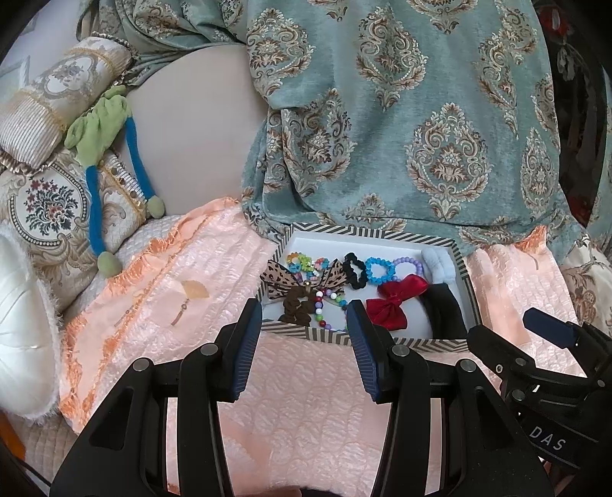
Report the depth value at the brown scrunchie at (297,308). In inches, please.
roughly 12.7 inches
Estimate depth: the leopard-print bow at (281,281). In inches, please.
roughly 13.5 inches
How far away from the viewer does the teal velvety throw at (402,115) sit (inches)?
roughly 16.4 inches
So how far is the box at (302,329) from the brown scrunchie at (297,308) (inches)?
roughly 1.6 inches
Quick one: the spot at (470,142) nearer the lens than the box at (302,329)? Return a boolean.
false
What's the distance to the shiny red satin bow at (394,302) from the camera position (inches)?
roughly 12.6 inches
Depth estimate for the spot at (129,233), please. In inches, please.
roughly 22.5 inches
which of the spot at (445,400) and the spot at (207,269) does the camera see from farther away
the spot at (207,269)
